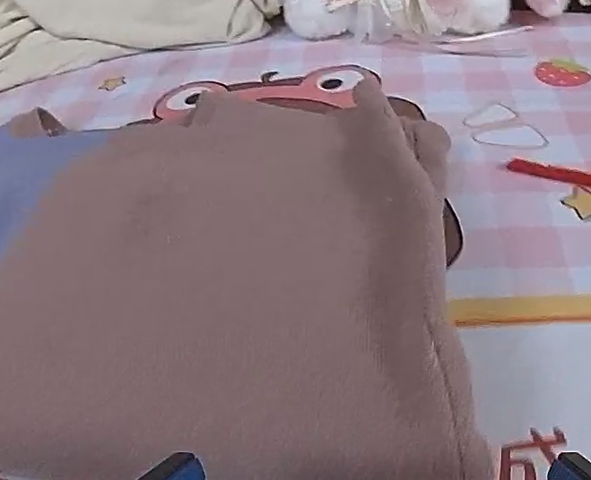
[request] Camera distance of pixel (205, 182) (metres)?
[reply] roughly 0.307 m
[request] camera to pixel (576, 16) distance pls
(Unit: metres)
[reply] roughly 0.470 m
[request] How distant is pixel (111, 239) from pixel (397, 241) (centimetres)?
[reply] roughly 12.6 cm
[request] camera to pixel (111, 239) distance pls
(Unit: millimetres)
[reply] roughly 290 mm
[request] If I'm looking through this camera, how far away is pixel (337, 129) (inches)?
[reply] roughly 12.8 in
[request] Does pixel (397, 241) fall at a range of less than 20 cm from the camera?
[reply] no
